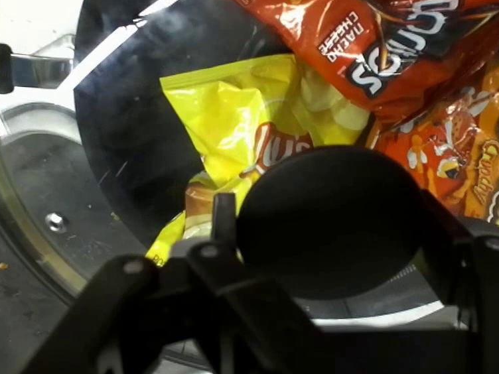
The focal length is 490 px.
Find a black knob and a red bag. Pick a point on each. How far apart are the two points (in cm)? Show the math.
Black knob: pixel (328, 219), depth ~ 14.8 cm
Red bag: pixel (388, 20), depth ~ 22.6 cm
Difference in the image plane ~ 9.5 cm
Depth difference = 22.6 - 14.8 = 7.8 cm
Straight-line distance = sqrt(difference in the image plane**2 + depth difference**2) = sqrt(9.5**2 + 7.8**2) = 12.3 cm
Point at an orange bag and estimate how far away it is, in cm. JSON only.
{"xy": [488, 152], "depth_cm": 24.7}
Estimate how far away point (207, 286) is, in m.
0.109
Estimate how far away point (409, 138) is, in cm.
26.4
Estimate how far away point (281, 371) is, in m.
0.077
